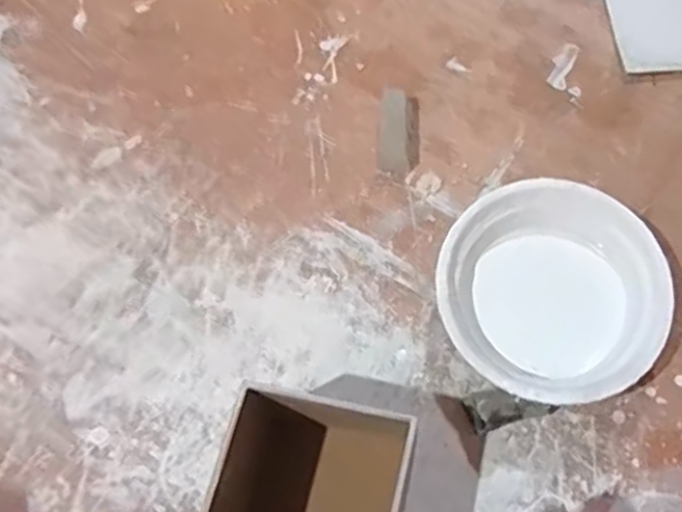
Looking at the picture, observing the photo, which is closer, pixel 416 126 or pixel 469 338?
pixel 469 338

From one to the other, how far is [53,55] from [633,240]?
0.55 metres

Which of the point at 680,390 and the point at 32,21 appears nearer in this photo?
the point at 680,390

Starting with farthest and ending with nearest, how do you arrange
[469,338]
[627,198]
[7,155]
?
[7,155], [627,198], [469,338]

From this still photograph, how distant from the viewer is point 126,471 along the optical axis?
0.55 meters

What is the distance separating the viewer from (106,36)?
0.71 metres

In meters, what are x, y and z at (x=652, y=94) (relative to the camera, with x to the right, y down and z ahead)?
(0.293, -0.152, 0.628)

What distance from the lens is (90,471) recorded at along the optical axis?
54.9 cm

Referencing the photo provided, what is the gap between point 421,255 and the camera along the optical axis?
593 millimetres

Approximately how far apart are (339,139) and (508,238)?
179 millimetres

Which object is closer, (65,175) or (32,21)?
(65,175)

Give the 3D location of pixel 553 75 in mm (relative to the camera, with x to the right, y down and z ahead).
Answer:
(201, -171, 646)

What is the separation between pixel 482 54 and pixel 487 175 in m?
0.13

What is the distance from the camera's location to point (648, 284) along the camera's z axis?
51.1 cm

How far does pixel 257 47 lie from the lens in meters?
0.68

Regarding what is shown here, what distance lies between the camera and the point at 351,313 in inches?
22.74

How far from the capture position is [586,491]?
508 millimetres

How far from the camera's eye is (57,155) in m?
0.65

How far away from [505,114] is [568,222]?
147mm

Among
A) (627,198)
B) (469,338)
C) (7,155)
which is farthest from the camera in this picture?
(7,155)

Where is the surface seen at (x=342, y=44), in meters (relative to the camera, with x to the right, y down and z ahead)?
(0.003, -0.201, 0.675)

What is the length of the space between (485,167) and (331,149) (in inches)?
5.37

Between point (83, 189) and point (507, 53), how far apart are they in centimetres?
39.8
